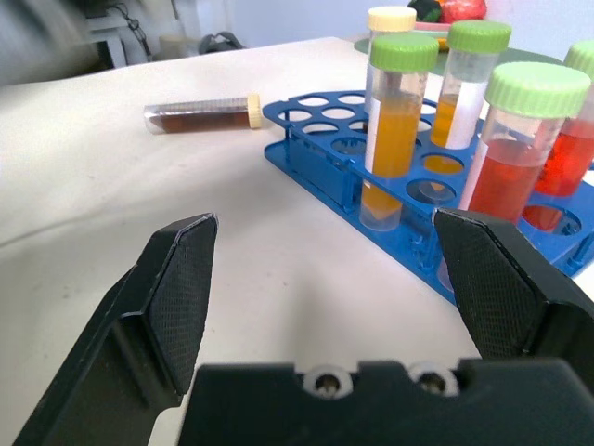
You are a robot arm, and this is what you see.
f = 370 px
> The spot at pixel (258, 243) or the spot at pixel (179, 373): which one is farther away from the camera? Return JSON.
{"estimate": "spot at pixel (258, 243)"}
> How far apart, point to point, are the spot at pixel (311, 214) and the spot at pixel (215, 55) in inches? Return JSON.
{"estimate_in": 18.6}
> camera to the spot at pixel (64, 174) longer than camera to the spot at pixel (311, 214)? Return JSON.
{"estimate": true}
